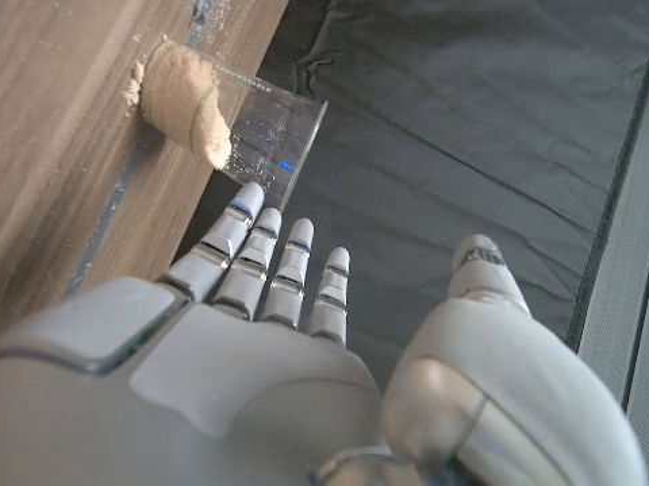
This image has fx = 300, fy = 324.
For this image, determine the depth of the point at (x=591, y=154). A rough figure will do.
74 cm

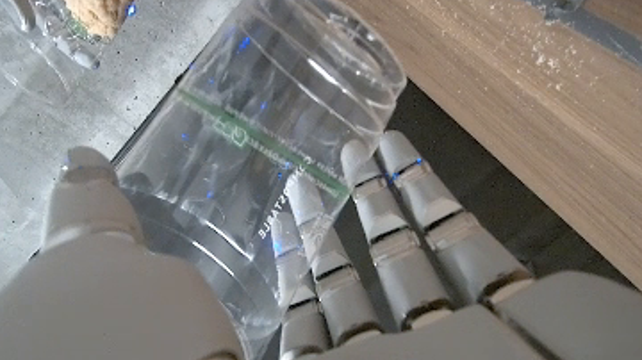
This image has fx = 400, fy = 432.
For this image, determine the depth of the point at (x=567, y=107). A rough figure will do.
31 cm

